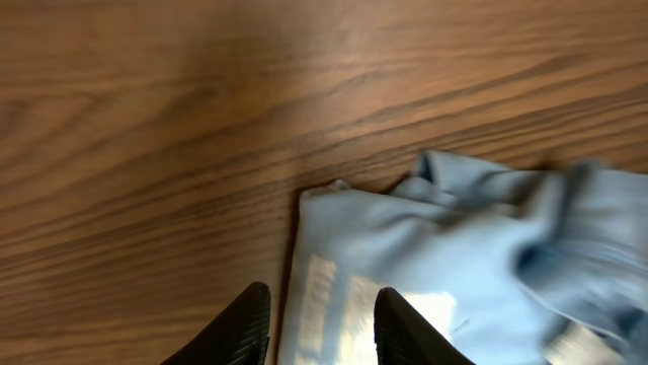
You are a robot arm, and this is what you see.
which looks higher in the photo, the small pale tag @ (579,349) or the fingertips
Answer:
the fingertips
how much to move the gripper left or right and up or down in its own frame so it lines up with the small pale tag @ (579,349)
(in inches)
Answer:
5.3 in right, 3.1 in down
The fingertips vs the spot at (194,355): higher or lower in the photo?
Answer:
higher
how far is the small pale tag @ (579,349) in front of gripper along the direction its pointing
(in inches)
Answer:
1.7 in
